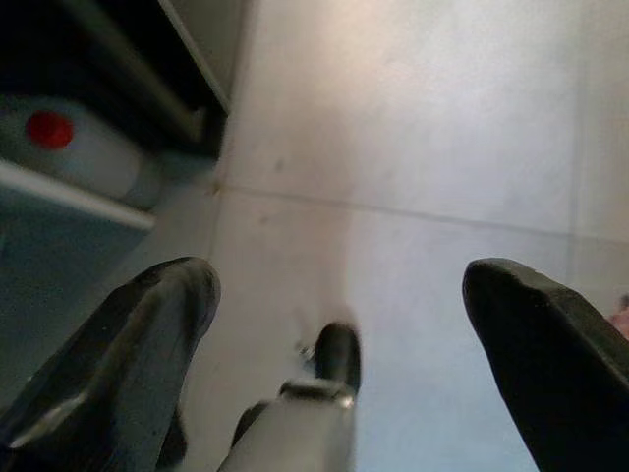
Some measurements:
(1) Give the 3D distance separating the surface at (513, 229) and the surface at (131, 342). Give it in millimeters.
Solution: 663 millimeters
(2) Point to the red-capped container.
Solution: (85, 148)
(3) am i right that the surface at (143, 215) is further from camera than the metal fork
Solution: I can't find the metal fork in this picture.
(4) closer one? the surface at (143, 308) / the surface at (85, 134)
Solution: The surface at (143, 308)
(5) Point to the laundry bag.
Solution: I don't see the laundry bag anywhere in the frame.
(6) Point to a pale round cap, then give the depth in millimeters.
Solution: I don't see the pale round cap anywhere in the frame.
